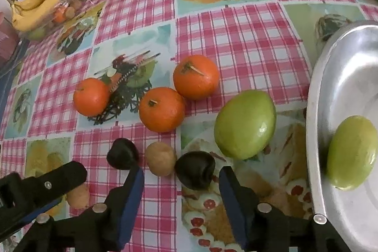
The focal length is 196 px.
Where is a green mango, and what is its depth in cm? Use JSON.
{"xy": [245, 124], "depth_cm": 11.3}
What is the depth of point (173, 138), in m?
0.161
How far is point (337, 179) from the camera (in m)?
0.088
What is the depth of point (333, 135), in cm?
10.4
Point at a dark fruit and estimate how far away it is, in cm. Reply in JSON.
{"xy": [195, 170], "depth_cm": 12.7}
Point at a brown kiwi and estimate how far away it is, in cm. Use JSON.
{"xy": [161, 159], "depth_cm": 13.6}
